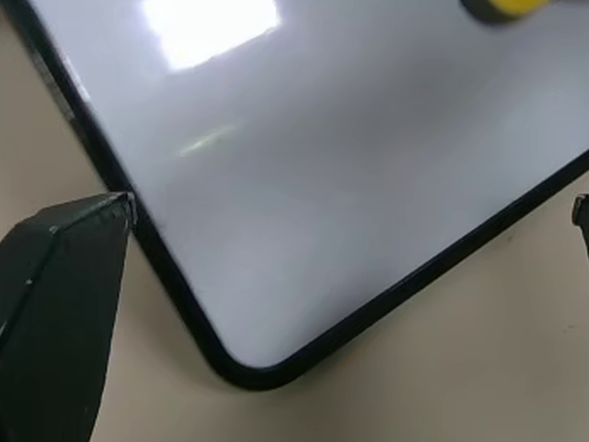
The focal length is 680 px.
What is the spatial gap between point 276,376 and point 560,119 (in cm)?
8.8

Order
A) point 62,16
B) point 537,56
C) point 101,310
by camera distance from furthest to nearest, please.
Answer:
point 537,56
point 62,16
point 101,310

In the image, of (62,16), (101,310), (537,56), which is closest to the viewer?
(101,310)

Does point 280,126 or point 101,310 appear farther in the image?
point 280,126

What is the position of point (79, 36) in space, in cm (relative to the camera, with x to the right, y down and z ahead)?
(-4.0, -3.4, 12.2)

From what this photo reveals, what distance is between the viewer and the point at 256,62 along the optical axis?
0.13 m

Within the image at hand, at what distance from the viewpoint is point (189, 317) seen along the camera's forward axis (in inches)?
5.02

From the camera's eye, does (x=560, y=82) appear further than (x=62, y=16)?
Yes

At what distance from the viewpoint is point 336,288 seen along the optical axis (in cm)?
13.7

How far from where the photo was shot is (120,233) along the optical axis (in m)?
0.10

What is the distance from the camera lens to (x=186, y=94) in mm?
128

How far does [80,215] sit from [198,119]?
0.05 m

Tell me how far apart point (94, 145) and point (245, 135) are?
2.9 centimetres

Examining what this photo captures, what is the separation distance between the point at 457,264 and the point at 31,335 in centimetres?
9.8

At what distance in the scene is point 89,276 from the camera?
85mm

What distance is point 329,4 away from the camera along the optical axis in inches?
5.42

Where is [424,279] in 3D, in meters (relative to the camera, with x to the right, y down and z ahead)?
(0.027, 0.012, 0.142)

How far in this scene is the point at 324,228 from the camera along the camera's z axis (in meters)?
0.14

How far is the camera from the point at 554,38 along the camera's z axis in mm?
156

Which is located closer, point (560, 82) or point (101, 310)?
point (101, 310)

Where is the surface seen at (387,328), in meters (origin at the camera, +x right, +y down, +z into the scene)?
(0.020, 0.023, 0.147)

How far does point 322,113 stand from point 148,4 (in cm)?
4.0
